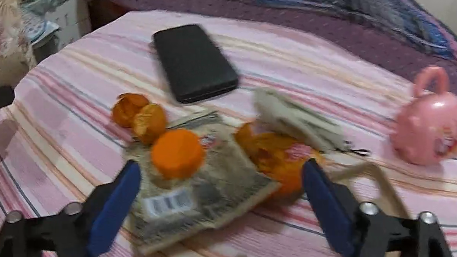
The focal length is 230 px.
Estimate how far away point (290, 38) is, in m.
0.339
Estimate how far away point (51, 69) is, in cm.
28.8
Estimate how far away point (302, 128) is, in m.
0.158
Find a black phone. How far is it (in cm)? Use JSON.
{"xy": [193, 61], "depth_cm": 28.6}
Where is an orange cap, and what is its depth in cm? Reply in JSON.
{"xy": [177, 152], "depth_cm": 16.5}
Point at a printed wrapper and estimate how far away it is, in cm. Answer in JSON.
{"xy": [196, 200], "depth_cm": 14.7}
